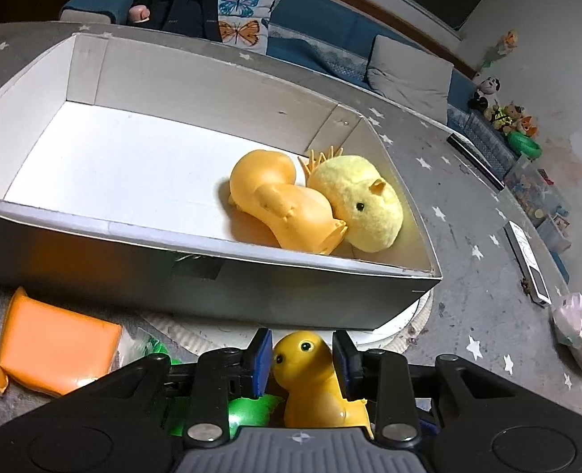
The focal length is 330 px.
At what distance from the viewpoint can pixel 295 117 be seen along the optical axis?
29.5 centimetres

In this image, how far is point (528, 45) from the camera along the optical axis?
5.727 feet

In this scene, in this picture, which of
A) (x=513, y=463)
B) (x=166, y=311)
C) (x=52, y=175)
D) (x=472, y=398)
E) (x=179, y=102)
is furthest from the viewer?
(x=179, y=102)

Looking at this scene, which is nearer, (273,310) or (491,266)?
(273,310)

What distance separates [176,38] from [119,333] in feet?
1.516

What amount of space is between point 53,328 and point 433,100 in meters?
2.185

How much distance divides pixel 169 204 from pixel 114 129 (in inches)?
3.76

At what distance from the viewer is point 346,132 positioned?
0.309 metres

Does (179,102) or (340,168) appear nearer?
(340,168)

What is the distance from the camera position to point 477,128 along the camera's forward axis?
6.617 ft

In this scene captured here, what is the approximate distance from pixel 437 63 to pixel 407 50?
231 millimetres

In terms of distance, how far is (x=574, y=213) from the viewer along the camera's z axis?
1.523 m

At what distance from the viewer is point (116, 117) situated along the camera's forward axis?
248mm

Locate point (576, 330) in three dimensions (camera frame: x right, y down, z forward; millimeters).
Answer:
(383, 119, 309)

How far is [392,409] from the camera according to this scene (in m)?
0.066

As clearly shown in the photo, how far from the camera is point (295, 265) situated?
5.64 inches

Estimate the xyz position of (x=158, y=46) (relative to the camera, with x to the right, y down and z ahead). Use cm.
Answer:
(-10.7, -15.4, 22.0)

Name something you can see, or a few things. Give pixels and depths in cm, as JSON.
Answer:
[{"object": "grey box", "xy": [193, 282], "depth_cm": 14.4}, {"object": "table", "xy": [470, 282], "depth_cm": 32.5}, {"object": "orange packet", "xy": [54, 345], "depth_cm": 11.5}, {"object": "orange duck", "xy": [282, 206], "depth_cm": 19.9}, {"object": "plush chick", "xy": [363, 206], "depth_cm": 20.9}]
